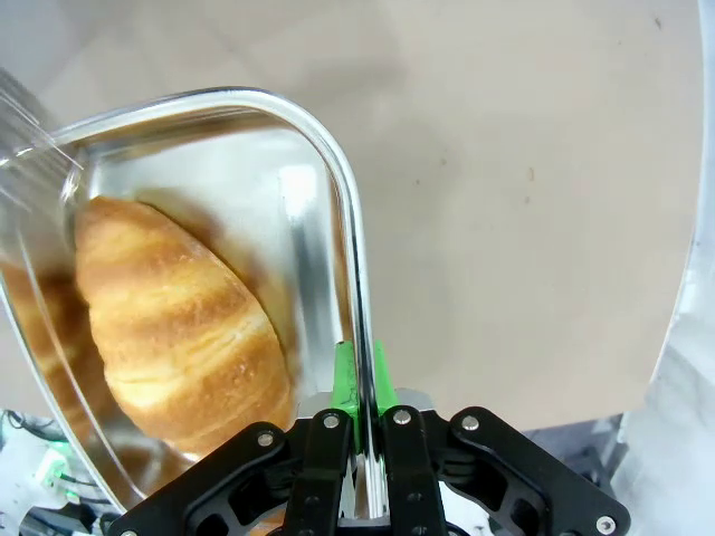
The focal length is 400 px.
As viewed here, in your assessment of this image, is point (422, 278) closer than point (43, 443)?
Yes

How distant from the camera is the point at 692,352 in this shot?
912mm

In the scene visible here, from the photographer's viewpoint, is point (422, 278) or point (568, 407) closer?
point (422, 278)

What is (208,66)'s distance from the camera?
0.279m

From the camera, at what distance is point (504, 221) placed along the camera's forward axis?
333mm

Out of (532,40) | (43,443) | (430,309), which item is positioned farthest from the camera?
(43,443)

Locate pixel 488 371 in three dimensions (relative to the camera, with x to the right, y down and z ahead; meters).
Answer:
(0.132, 0.095, 0.388)

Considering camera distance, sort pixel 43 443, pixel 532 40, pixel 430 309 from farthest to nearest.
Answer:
pixel 43 443, pixel 430 309, pixel 532 40

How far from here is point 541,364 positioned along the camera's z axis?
1.274 ft

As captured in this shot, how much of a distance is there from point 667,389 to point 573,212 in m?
1.183

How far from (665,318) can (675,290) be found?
35mm

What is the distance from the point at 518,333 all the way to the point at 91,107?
1.482 feet

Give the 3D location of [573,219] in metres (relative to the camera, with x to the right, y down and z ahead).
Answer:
(0.197, -0.052, 0.333)

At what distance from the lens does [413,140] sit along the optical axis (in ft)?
1.007

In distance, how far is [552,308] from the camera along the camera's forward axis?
1.198 feet

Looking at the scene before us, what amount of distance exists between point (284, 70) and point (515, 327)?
30.8 cm

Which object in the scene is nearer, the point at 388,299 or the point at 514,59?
the point at 514,59

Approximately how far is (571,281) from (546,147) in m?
0.132

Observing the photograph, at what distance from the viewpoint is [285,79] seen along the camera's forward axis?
28.6 centimetres

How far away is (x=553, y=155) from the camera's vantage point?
31.2cm

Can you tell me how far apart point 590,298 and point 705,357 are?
0.953 m

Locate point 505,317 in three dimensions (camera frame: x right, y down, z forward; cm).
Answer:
(14.0, 3.9, 36.6)

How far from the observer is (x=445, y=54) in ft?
0.924
